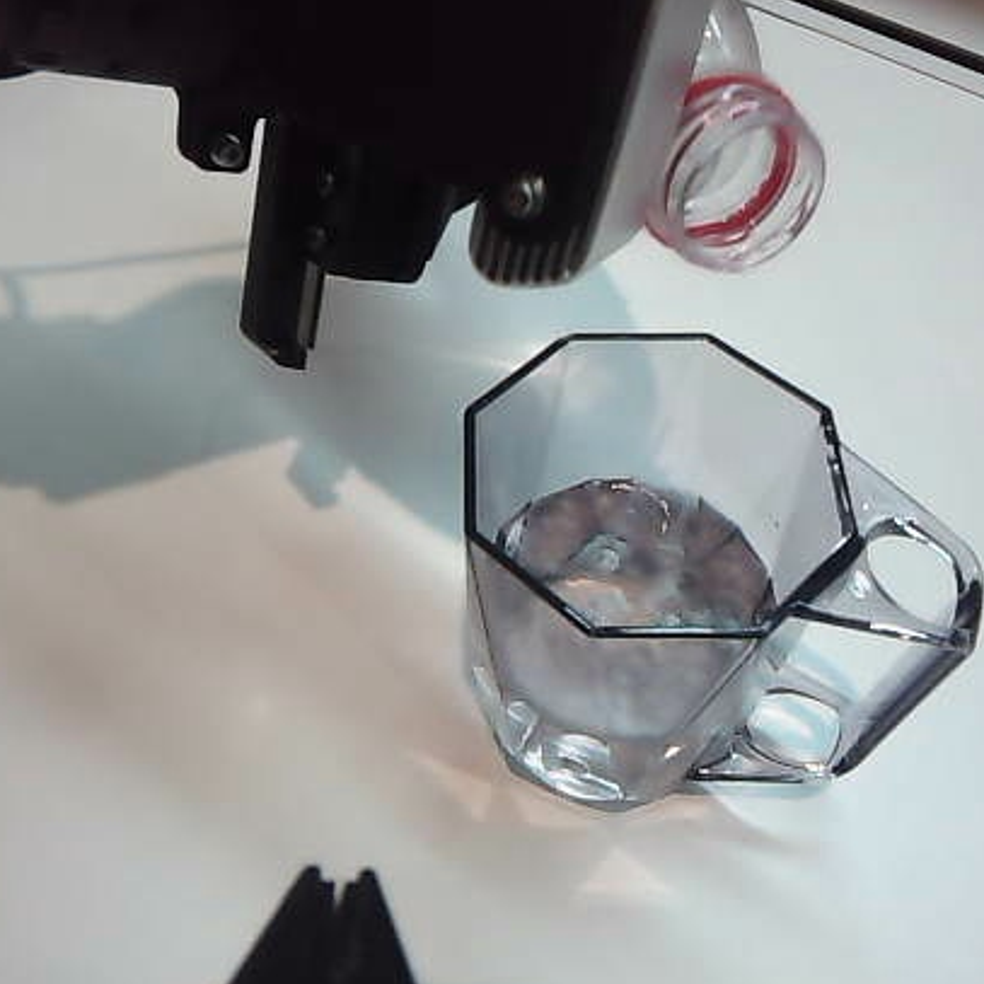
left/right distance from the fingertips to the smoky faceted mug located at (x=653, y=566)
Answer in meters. right 0.062 meters
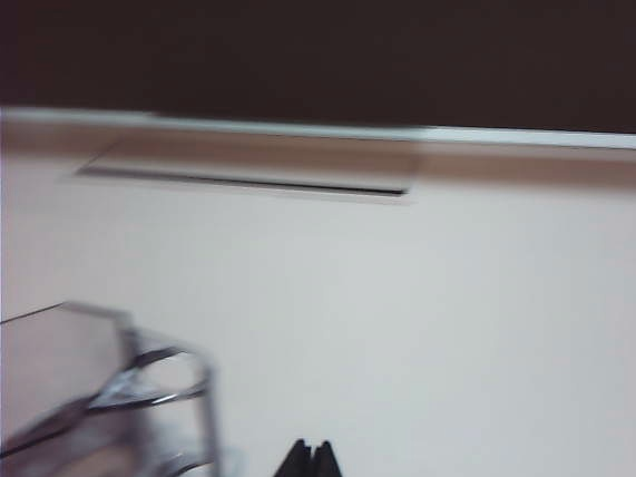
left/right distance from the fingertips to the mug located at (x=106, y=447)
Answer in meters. left 0.128 meters
